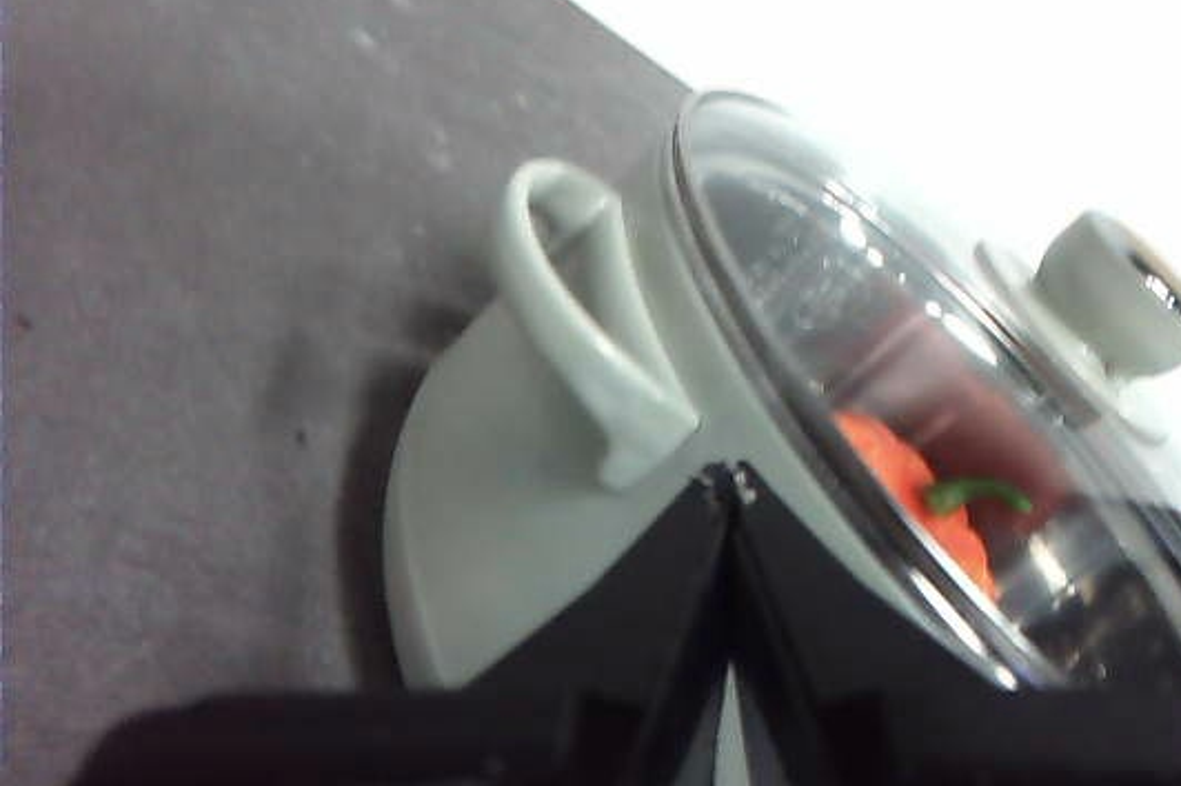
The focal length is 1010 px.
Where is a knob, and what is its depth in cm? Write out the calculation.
Position in the image: (1117, 291)
Opposite edges: (1059, 234), (1180, 364)
Span in pixels = sqrt((1180 - 1059)^2 + (364 - 234)^2) = 178 px
Physical span: about 4.6 cm
Depth = focal length * physical span / span in pixels = 1010 * 4.6 / 178 = 26.1 cm
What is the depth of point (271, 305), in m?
0.32
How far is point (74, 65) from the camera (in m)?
0.33
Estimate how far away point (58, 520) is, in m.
0.22
